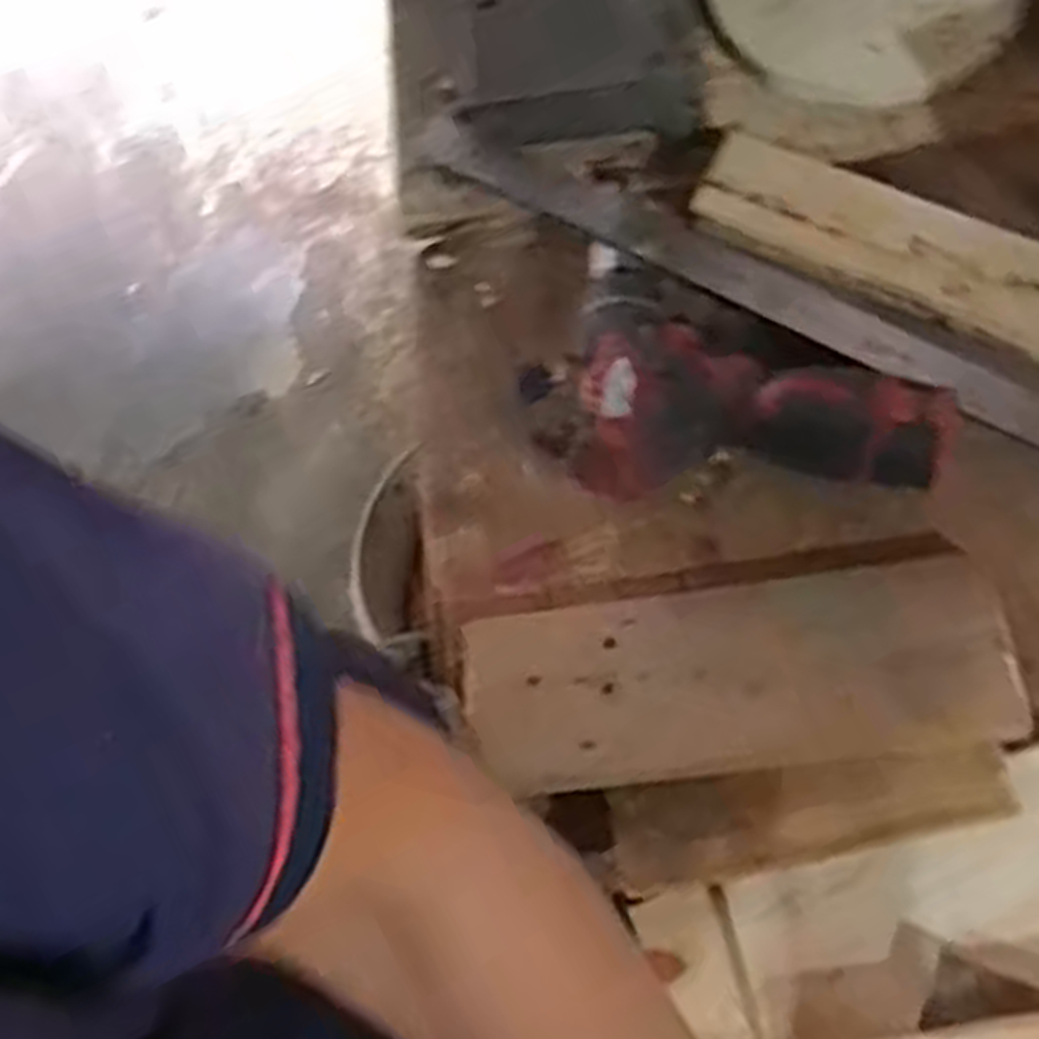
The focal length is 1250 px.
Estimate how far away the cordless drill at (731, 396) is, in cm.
65.8
